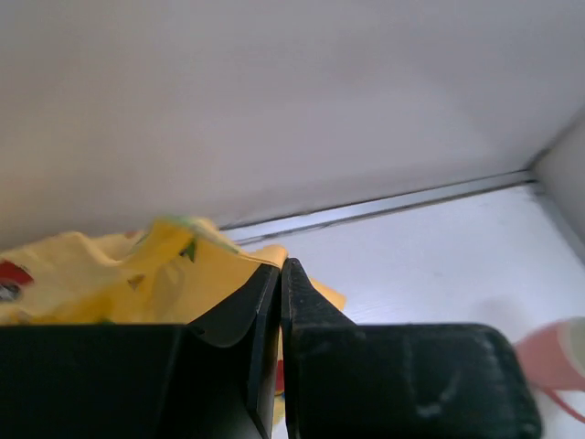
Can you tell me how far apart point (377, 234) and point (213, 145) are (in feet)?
0.991

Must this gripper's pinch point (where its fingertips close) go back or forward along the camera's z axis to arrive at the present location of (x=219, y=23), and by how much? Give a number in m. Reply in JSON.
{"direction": "forward", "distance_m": 0.125}

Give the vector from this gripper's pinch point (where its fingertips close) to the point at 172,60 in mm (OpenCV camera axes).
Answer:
(-94, -149, 139)

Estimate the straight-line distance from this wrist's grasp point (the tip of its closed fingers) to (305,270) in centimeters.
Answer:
37.0

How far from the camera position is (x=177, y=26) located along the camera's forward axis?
26.7cm

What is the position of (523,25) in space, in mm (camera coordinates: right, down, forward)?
(240, -210, 372)

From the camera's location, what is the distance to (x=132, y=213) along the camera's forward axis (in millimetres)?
449

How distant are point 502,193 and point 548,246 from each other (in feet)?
0.394

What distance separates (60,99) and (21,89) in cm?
2.5

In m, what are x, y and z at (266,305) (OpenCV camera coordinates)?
(-0.007, 0.021, 0.094)

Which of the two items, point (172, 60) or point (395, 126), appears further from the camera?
point (395, 126)

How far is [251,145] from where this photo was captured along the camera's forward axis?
1.339 feet

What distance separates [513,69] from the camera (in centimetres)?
42.9

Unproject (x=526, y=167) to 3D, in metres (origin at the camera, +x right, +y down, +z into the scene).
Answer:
(0.448, -0.110, 0.684)

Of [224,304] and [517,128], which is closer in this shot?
[224,304]

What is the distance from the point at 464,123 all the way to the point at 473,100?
43mm

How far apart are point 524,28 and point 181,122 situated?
0.373 metres

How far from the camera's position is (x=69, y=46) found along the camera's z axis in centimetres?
25.6

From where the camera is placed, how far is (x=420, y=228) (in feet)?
1.933

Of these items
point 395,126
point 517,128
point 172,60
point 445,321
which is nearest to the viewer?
point 172,60

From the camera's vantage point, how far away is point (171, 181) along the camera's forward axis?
41.9cm

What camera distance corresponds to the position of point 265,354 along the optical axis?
91 millimetres

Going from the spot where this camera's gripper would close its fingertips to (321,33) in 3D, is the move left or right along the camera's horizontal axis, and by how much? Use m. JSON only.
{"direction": "right", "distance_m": 0.029}

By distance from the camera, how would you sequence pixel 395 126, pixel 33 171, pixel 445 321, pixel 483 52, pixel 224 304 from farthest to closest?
pixel 445 321, pixel 395 126, pixel 483 52, pixel 33 171, pixel 224 304

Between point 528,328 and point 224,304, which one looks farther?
point 528,328

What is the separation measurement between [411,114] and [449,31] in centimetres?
11.0

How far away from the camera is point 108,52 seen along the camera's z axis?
0.268 metres
